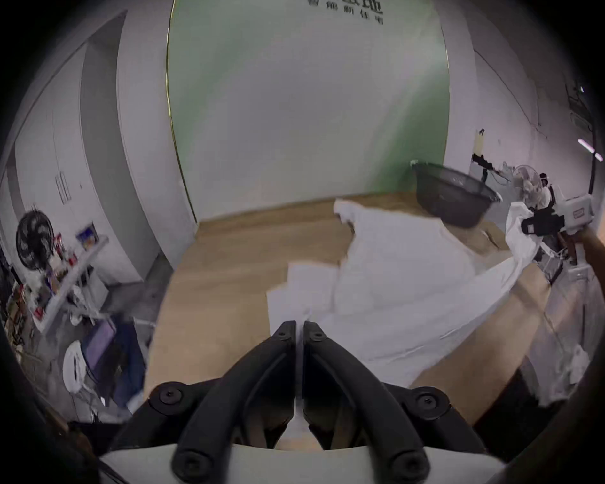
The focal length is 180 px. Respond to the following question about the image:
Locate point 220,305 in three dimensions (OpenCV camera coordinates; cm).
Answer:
(-14.7, 11.4, 29.3)

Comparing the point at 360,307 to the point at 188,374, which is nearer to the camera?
the point at 188,374

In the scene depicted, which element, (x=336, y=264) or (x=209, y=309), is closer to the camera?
(x=209, y=309)

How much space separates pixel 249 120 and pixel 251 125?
16 millimetres

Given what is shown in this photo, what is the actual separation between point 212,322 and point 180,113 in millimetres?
541

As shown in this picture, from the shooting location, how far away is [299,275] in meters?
0.35

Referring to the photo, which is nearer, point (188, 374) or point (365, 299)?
point (188, 374)

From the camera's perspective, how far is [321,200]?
2.099 feet

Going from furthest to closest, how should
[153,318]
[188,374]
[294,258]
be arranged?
[153,318], [294,258], [188,374]

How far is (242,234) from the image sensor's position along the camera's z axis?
477 mm

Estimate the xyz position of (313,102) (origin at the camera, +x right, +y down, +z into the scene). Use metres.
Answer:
(0.035, -0.426, 0.449)

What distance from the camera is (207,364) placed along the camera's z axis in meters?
0.20

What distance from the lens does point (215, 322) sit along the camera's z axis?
26.3 centimetres

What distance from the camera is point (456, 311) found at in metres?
0.25

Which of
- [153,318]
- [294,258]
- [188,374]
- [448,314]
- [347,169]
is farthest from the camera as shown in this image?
[153,318]

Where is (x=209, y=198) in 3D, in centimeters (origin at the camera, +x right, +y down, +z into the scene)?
(-29.9, -14.0, 52.8)

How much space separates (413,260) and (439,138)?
0.73m

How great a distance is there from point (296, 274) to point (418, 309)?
0.24 metres

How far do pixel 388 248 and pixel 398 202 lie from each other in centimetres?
34.5

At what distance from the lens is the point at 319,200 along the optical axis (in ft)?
2.10

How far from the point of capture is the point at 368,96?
0.47 meters

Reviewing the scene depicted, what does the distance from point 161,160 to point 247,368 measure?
1.15 meters

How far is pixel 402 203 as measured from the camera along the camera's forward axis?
2.068ft
